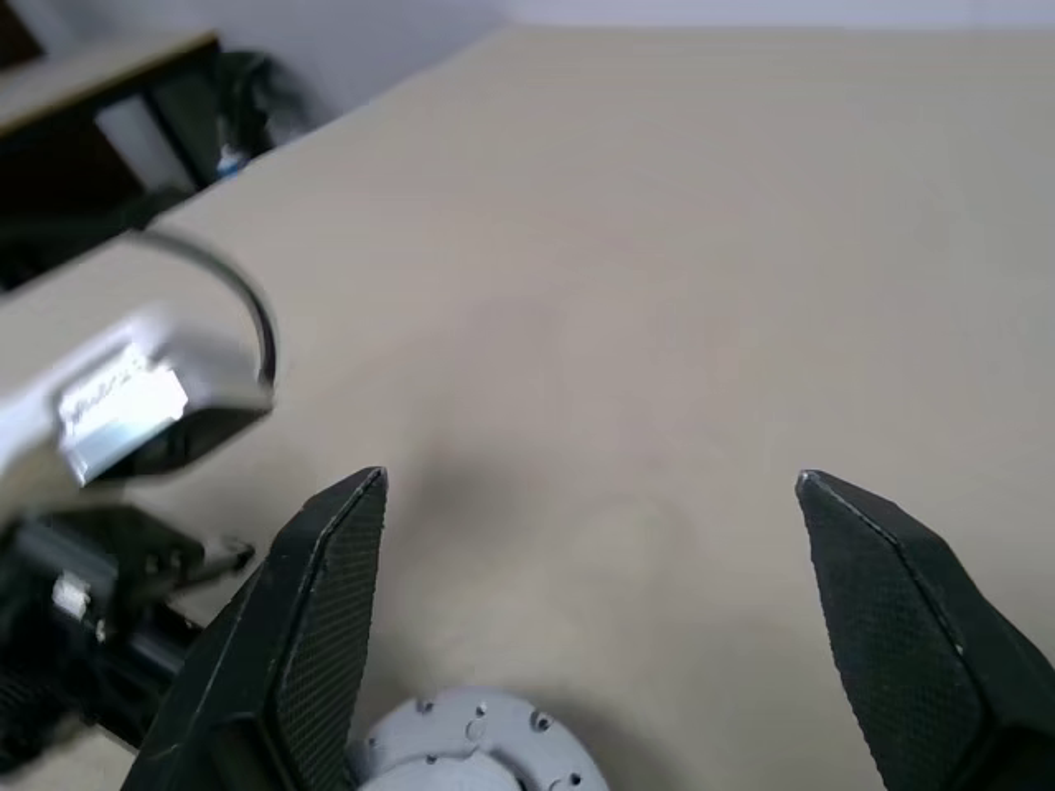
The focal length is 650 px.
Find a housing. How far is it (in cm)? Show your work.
Position in the image: (470, 750)
Edge pixels: (366, 739), (577, 739)
Size in pixels = 577 - 366 = 211 px
True size ~ 5.5 cm
Depth = focal length * true size / size in pixels = 650 * 5.5 / 211 = 16.9 cm
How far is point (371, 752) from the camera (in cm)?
16.7
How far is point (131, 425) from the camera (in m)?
0.155
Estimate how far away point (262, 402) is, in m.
0.184
